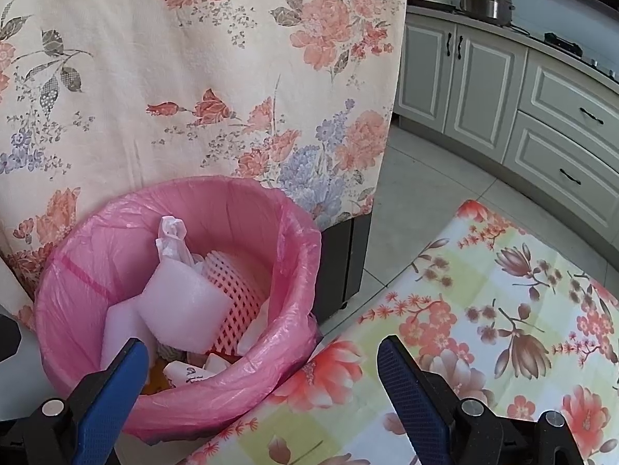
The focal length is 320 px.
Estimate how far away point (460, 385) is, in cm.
21.3
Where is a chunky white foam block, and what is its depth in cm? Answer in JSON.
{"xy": [182, 307], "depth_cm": 26.6}
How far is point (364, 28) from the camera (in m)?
0.375
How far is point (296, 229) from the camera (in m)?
0.246
